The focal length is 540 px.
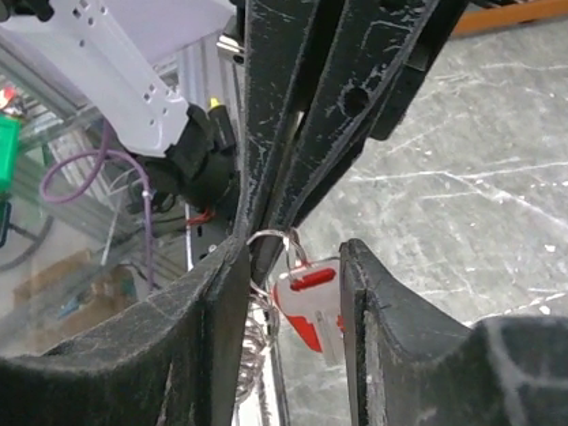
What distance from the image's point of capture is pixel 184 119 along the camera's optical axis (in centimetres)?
53.7

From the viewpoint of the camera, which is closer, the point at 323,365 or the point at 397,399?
the point at 397,399

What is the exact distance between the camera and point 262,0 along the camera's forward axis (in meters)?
0.139

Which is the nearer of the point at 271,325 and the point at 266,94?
the point at 266,94

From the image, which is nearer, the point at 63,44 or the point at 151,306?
the point at 151,306

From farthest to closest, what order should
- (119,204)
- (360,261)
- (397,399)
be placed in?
(119,204)
(360,261)
(397,399)

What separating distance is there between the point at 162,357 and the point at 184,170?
50.6cm

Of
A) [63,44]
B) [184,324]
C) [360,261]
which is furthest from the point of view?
[63,44]

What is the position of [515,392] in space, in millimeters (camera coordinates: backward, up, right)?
(-35, -12, 15)

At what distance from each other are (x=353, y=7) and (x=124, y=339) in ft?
0.316

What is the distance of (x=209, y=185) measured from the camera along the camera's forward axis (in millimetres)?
628

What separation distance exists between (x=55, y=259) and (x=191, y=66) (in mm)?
341

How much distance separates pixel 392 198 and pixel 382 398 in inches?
20.00

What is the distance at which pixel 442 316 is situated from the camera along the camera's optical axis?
0.087 m

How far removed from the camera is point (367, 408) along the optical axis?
10.1 cm

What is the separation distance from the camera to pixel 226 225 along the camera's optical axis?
2.095 feet

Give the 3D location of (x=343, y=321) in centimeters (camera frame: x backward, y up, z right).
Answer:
(-16.9, -3.4, 1.9)

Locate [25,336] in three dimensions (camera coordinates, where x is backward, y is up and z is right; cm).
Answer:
(-71.2, -15.8, -33.1)

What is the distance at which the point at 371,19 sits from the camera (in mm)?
134

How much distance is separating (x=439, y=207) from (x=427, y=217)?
16 millimetres

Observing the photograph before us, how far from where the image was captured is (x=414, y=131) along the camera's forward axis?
23.62 inches

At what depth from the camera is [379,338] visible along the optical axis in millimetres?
80

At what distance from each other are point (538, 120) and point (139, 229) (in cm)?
50.1
